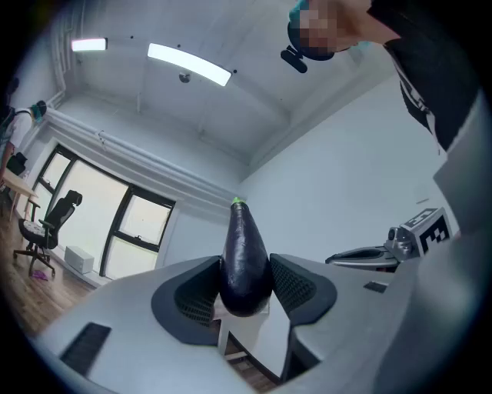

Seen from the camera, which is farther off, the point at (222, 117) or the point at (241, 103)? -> The point at (222, 117) is deeper.
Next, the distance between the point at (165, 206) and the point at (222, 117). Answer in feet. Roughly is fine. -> Best guess: 7 ft.
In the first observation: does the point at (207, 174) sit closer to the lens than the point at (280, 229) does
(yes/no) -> no
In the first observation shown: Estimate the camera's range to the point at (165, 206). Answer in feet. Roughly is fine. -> 6 ft, roughly.
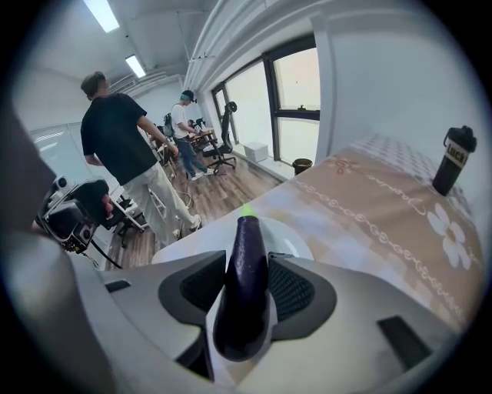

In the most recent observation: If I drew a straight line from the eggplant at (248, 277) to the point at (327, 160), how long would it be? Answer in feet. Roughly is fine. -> They're about 1 ft apart.
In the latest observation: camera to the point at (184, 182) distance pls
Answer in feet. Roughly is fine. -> About 8 ft.
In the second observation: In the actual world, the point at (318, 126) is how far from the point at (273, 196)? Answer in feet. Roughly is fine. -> Looks like 5 ft.
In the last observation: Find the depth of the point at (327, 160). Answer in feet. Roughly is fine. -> The depth is 1 ft.
